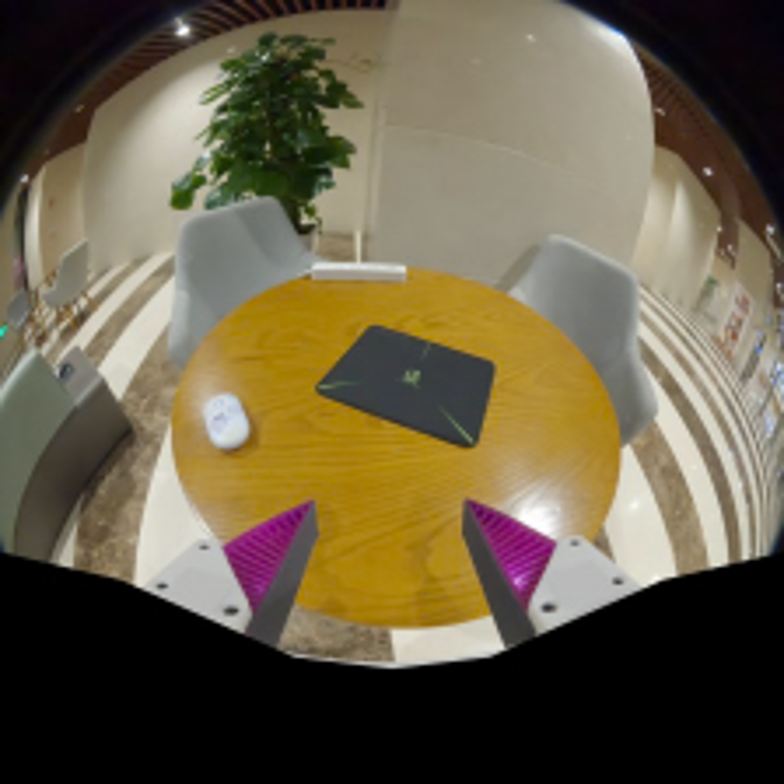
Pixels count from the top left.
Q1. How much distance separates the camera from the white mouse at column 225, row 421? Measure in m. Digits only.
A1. 0.359

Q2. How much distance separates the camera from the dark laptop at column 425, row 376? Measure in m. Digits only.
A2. 0.487

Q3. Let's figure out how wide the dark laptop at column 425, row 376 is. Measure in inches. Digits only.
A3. 9.4

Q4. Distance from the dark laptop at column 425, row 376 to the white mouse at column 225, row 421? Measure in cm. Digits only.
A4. 30.7

